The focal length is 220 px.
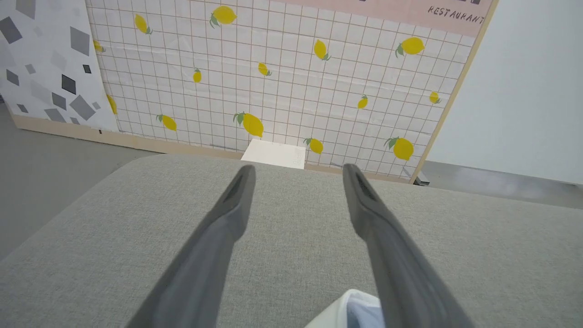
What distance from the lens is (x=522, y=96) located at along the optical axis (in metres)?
0.883

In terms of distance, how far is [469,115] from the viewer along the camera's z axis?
94.5cm

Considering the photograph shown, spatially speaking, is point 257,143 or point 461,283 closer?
point 461,283

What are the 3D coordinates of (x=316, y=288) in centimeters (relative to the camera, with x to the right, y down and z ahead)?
(2.4, 12.3, 19.8)

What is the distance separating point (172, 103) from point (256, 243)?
0.796m

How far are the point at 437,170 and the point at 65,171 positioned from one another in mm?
1635

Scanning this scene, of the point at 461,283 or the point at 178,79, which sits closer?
the point at 461,283

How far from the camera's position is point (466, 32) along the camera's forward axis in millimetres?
652

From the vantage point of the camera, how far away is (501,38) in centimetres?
78.9

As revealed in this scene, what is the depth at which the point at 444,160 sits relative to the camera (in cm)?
106.1

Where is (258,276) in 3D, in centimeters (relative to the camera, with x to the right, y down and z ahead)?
(-3.1, 11.4, 20.3)

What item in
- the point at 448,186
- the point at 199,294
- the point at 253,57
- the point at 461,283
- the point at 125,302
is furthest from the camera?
the point at 448,186

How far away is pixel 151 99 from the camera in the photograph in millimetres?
844

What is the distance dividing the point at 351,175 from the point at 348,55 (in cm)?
71.8

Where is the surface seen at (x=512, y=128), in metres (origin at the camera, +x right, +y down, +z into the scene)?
(0.999, -0.117, 0.953)

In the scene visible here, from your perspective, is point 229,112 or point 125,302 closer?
point 125,302

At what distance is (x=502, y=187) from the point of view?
3.521 feet

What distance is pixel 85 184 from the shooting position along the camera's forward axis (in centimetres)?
77.5

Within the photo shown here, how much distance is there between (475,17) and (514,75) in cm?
42.5

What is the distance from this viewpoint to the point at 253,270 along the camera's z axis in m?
0.208

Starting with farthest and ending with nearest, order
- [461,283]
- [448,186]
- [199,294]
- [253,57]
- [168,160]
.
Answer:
[448,186] > [253,57] > [168,160] > [461,283] > [199,294]

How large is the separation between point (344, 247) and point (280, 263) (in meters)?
0.074

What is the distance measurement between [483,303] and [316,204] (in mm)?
196
